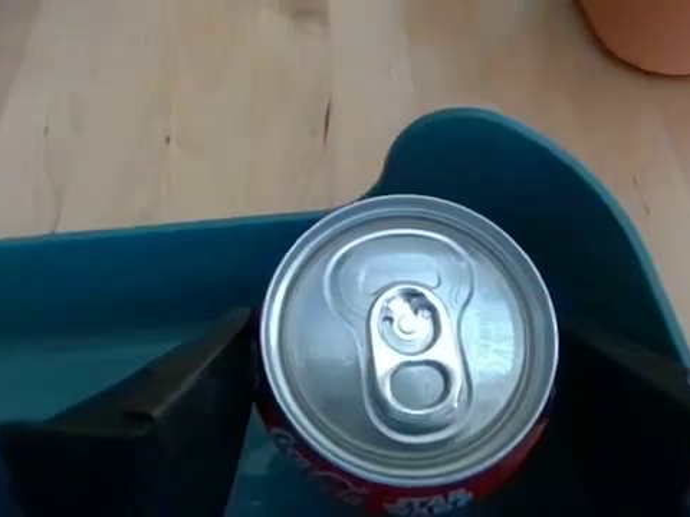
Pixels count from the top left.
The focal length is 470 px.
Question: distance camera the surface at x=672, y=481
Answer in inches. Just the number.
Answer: 2.6

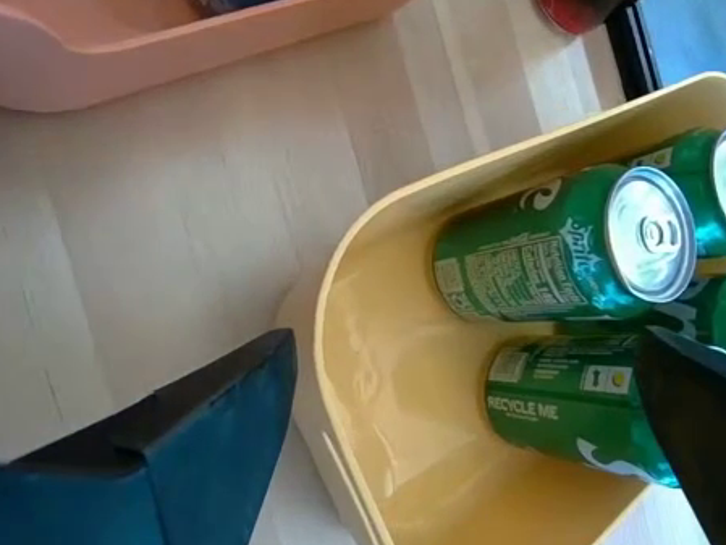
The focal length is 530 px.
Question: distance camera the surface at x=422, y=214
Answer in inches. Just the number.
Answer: 9.7

